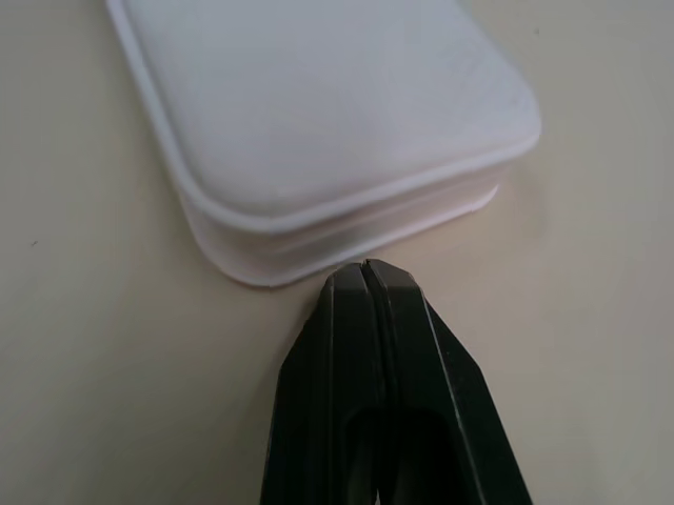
The camera sees the point at (233, 278) at a depth of 0.097 meters.
The vector from the point at (233, 278) to the point at (381, 358) has a length of 0.048 meters.
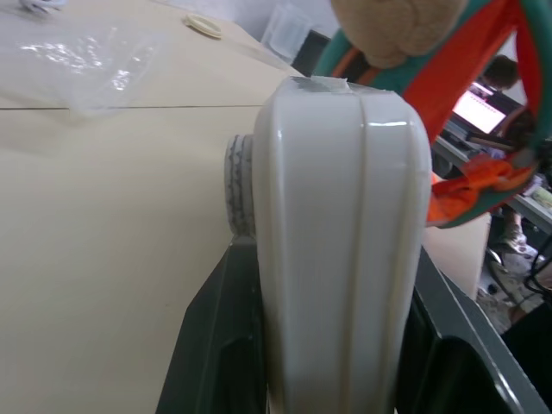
The camera sees the point at (310, 263) at a depth of 0.058 meters.
The vector from the point at (310, 263) to the point at (278, 370) has a length of 0.021 meters.
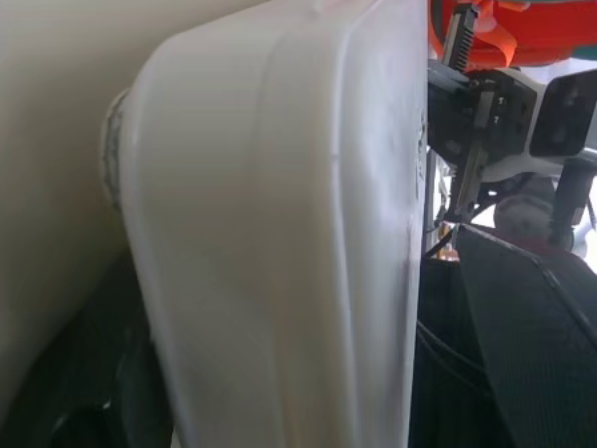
The camera sees the point at (27, 80) at a depth of 0.058 meters.
The vector from the point at (515, 282) to the point at (184, 410) has a length of 0.050 meters.
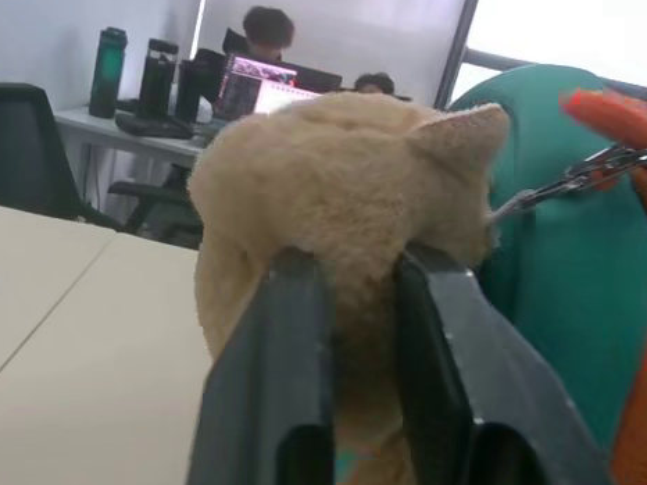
The camera sees the point at (467, 186) at a depth of 0.100 meters.
The vector from the point at (82, 285) to the point at (454, 252) has a length of 0.503 meters.
